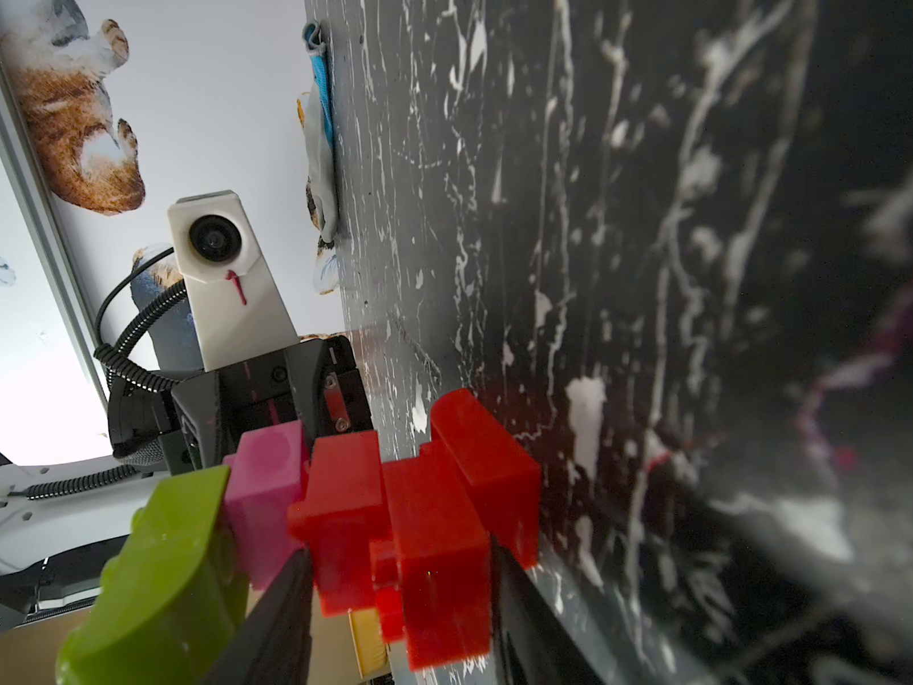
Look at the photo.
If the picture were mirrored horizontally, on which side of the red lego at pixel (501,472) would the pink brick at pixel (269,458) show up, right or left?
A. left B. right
B
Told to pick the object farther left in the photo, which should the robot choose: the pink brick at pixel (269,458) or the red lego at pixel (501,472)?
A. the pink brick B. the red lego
A
